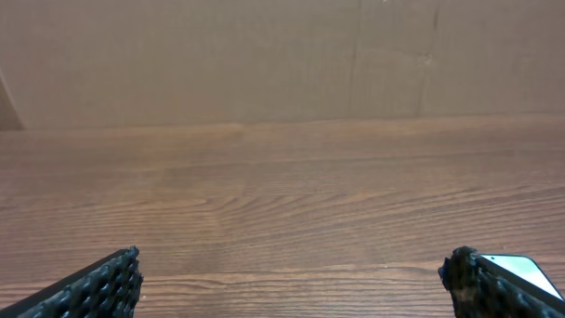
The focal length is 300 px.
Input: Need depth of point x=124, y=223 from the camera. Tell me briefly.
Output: About 36.7 centimeters from the camera.
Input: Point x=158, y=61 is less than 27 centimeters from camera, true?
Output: No
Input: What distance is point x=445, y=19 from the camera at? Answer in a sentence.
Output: It's about 55.2 centimeters away.
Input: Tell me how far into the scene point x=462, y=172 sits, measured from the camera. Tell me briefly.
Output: Roughly 44.5 centimeters from the viewpoint.
